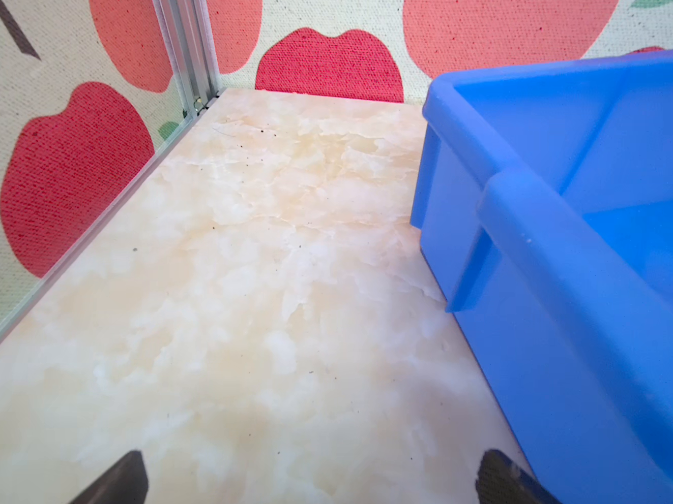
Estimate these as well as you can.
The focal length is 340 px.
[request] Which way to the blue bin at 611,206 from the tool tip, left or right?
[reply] right
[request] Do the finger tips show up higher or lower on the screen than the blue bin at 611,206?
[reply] lower
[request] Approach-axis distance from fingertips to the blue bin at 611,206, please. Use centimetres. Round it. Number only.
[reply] 17
